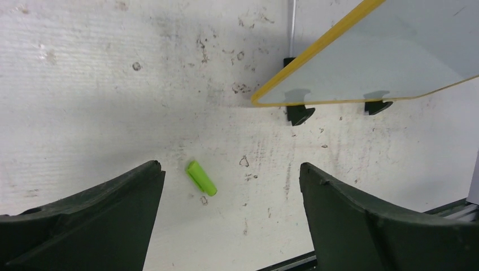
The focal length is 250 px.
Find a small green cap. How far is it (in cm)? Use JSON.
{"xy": [201, 178], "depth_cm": 23.9}
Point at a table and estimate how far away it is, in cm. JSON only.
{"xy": [85, 101], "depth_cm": 19.1}
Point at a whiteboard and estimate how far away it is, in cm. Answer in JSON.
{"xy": [395, 51], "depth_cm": 17.5}
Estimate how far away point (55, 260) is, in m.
0.065
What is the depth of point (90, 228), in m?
0.079
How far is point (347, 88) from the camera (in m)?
0.246
